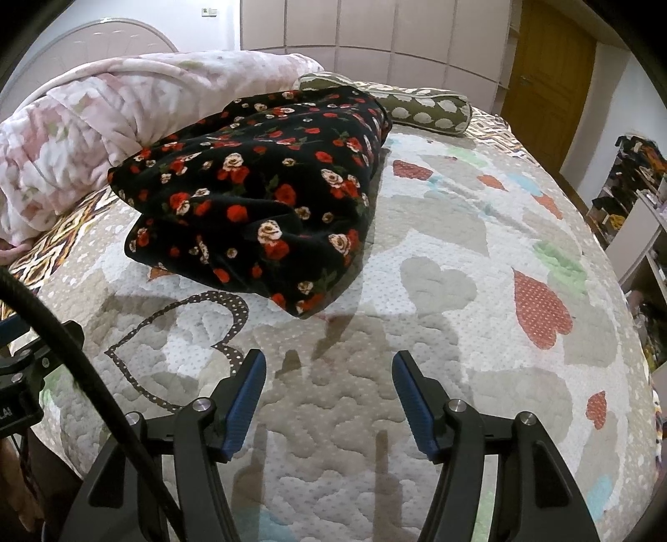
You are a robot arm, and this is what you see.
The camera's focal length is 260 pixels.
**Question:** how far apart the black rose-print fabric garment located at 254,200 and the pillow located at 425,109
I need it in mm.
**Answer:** 513

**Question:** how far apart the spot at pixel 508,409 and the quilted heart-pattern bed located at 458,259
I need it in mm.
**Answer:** 142

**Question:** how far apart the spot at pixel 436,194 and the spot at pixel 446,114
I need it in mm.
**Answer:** 330

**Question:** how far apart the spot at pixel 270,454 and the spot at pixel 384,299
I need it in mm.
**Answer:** 130

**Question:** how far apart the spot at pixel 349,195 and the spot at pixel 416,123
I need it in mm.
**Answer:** 473

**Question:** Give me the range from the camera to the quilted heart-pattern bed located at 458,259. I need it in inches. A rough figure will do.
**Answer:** 9

